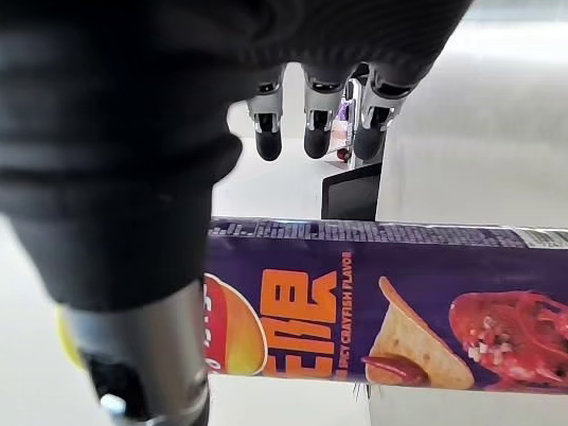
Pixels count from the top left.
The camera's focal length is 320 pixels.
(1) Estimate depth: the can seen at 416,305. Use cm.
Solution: It's roughly 9.4 centimeters from the lens.
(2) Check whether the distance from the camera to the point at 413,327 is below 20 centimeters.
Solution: yep
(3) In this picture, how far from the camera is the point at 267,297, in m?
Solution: 0.095 meters from the camera.
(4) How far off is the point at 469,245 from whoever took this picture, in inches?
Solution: 4.0 inches from the camera.
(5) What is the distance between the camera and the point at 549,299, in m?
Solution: 0.093 meters or so.
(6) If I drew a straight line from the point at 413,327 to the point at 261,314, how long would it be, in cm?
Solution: Close to 4.4 centimeters.
